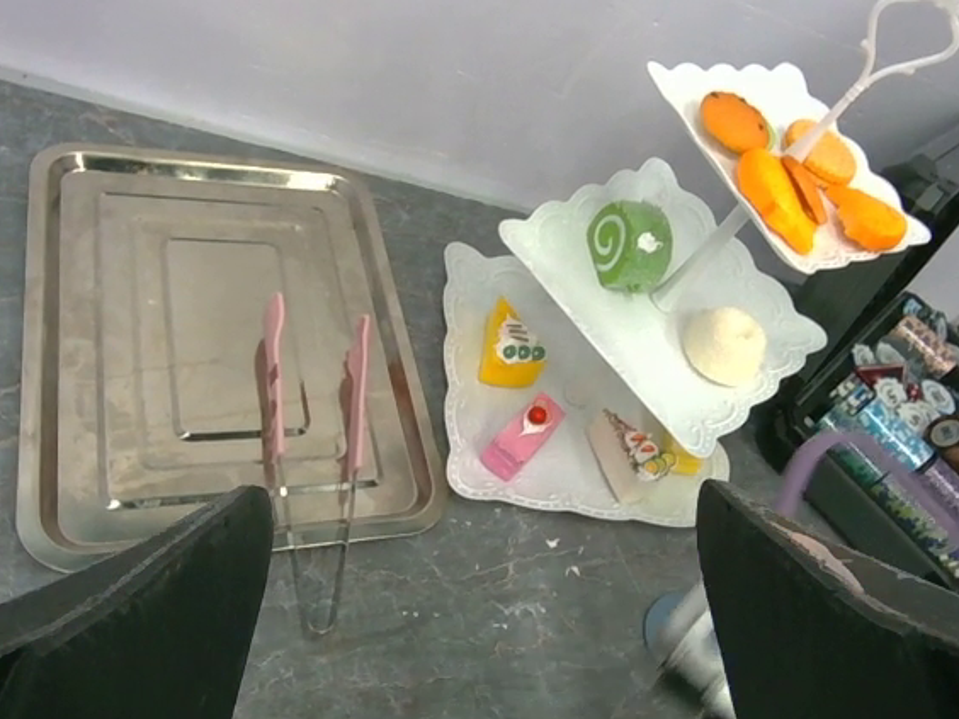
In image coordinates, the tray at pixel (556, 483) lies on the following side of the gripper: right.
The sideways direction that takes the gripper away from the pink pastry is left.
